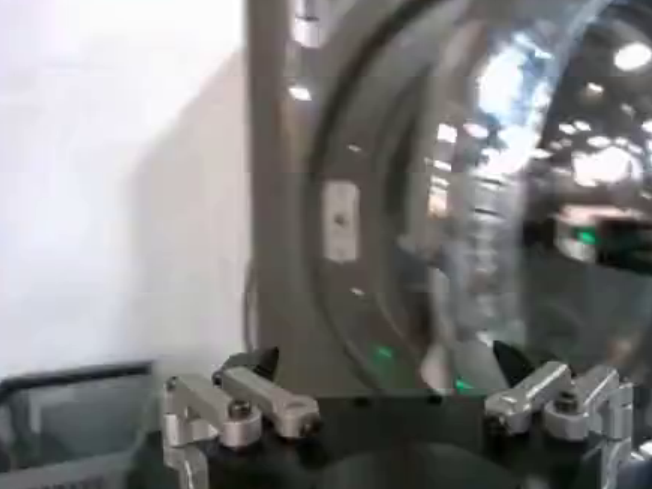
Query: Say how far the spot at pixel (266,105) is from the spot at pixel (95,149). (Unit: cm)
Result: ~73 centimetres
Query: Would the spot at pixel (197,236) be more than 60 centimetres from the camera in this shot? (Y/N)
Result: Y
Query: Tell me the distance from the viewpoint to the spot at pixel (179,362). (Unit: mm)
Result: ~1219 millimetres
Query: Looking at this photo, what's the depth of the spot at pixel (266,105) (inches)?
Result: ~21 inches
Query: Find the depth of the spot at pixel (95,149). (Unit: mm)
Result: ~1107 millimetres
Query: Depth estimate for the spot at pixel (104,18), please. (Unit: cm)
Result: ~108 centimetres
